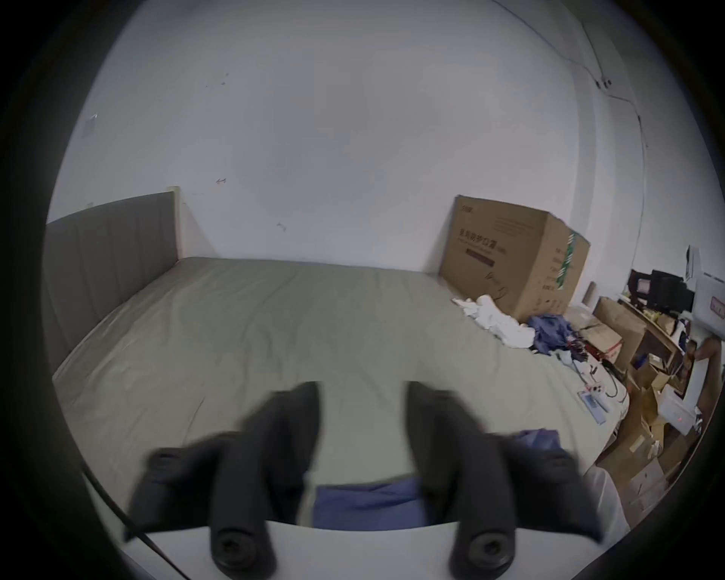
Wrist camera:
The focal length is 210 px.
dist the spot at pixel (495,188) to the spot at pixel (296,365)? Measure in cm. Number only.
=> 143.8
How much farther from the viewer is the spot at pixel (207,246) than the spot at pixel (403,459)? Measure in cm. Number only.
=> 64.3
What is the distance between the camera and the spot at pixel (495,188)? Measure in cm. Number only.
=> 109.4
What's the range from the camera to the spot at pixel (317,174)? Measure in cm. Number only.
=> 90.0
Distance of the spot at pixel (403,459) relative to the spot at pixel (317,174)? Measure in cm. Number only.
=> 107.2
